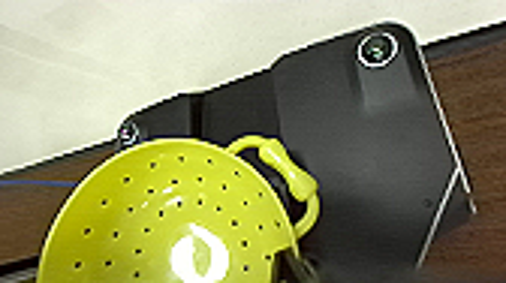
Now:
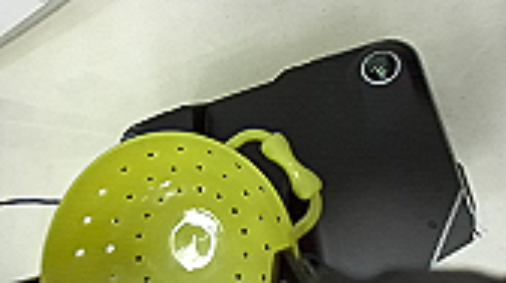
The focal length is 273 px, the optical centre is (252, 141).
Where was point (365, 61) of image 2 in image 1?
[362, 44]
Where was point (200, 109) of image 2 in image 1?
[197, 98]
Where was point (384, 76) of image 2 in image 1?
[380, 58]
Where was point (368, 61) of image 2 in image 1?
[365, 43]
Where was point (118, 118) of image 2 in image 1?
[117, 110]
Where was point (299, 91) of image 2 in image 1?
[296, 76]
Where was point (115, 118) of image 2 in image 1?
[114, 110]
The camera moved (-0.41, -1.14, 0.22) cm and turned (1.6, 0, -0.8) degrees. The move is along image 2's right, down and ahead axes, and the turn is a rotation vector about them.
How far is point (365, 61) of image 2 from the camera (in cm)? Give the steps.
Same point in image 1: (362, 44)
Lens distortion: small
Corrected for the turn = (362, 44) rotated by (-1.6, 0, 0.8) degrees = (362, 54)
Parallax in y = 54 − 61 = -7 px, too small to triangulate
Depth by eye ≈ 41.4 cm
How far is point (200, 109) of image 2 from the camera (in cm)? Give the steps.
Same point in image 1: (197, 98)
Lens distortion: small
Corrected for the turn = (197, 98) rotated by (-1.6, 0, 0.8) degrees = (198, 105)
Parallax in y = 105 − 109 = -4 px, too small to triangulate
Depth by eye ≈ 61.6 cm
